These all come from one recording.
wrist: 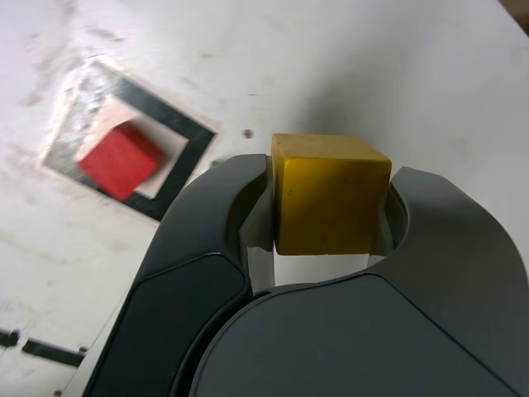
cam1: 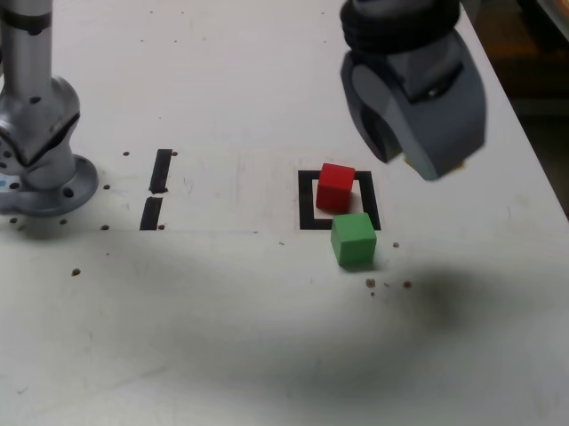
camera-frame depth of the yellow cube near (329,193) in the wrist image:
0.10 m
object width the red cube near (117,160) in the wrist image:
0.04 m
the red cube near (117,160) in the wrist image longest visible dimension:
0.06 m
